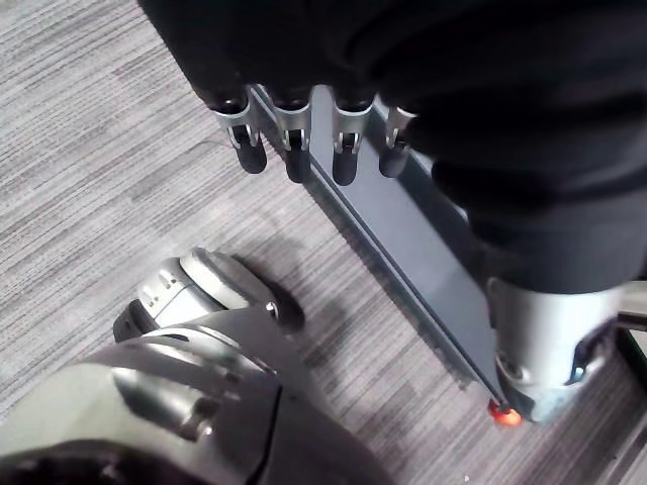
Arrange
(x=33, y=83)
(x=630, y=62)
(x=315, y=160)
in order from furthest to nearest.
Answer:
(x=33, y=83), (x=315, y=160), (x=630, y=62)

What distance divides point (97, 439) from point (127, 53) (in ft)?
2.254

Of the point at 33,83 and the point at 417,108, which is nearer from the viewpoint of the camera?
the point at 417,108

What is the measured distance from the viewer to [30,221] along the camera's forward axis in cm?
50.6

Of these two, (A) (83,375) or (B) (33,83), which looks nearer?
(A) (83,375)

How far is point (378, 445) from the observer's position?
0.593 m

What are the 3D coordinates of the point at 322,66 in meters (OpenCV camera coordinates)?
(-0.002, -0.046, 0.077)

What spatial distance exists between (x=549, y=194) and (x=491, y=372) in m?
0.523

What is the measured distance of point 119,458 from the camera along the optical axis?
9.8 centimetres

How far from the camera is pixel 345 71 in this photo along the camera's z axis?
7.9 cm

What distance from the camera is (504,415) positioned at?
23.72 inches

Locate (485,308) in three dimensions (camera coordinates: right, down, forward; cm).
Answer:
(25.3, 9.5, 50.8)

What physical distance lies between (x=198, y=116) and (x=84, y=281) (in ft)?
1.148

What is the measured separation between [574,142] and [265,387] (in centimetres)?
14.7

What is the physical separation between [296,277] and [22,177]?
19.17 inches

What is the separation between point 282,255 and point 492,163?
0.543 meters

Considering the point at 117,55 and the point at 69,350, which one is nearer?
the point at 69,350

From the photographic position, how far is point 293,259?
1.945 feet

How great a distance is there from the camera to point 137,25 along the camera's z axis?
565 millimetres

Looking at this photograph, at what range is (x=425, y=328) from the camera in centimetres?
63.6

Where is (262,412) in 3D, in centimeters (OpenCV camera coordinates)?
(-3.0, 6.9, 13.1)

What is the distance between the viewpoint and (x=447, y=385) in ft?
2.078

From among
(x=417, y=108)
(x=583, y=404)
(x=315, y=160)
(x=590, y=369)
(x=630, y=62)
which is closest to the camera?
(x=630, y=62)
